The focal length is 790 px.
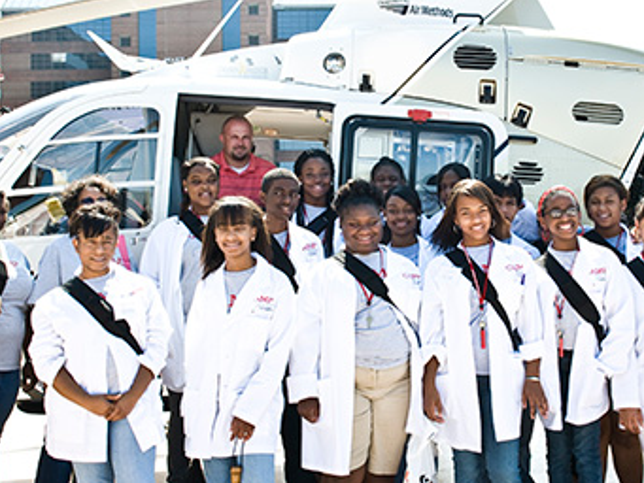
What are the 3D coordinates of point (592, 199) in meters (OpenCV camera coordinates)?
(1.46, -0.23, 4.13)

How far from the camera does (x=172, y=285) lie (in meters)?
4.09

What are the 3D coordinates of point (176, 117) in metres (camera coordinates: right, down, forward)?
(-1.01, -0.87, 5.57)

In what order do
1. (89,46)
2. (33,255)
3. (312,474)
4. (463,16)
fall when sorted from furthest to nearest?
(89,46) → (463,16) → (33,255) → (312,474)

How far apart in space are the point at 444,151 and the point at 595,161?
126cm

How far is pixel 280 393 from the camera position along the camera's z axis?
3.41 m

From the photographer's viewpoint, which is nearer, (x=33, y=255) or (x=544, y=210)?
(x=544, y=210)

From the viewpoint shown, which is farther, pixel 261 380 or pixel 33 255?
pixel 33 255

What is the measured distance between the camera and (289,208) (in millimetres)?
4142

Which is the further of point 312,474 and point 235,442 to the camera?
point 312,474

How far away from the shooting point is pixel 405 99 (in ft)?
19.7

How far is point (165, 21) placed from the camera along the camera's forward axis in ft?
157

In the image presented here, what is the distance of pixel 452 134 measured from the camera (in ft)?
19.2

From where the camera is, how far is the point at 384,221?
4.20 metres

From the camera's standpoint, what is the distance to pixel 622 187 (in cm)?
416

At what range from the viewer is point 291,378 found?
11.5 ft

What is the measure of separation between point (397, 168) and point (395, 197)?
1154 mm

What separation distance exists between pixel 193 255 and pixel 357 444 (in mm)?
1319

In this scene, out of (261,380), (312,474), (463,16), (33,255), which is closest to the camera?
(261,380)

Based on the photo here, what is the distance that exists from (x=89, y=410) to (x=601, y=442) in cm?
252

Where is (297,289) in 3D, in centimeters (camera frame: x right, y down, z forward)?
(-11, 22, 374)

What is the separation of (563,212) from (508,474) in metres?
1.28

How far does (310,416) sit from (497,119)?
10.9ft
